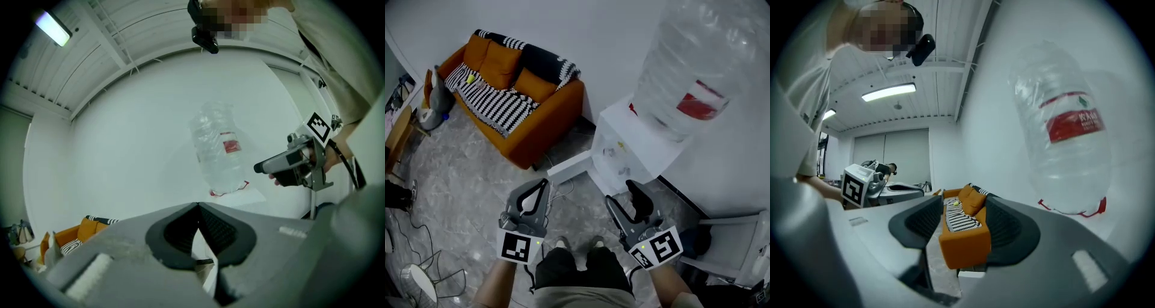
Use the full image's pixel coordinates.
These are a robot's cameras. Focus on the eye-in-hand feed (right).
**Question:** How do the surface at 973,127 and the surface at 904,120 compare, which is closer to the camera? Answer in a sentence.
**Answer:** I'd say the surface at 973,127.

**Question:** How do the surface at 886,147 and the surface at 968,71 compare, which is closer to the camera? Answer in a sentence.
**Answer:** I'd say the surface at 968,71.

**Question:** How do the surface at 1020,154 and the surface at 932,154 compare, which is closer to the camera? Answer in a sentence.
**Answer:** I'd say the surface at 1020,154.

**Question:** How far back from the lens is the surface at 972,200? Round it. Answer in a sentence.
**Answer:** The surface at 972,200 sits about 1.2 metres away.

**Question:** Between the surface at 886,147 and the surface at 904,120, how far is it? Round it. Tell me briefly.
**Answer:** Roughly 1.2 metres.

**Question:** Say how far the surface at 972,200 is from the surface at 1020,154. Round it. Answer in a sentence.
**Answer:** My estimate is 1.0 metres.

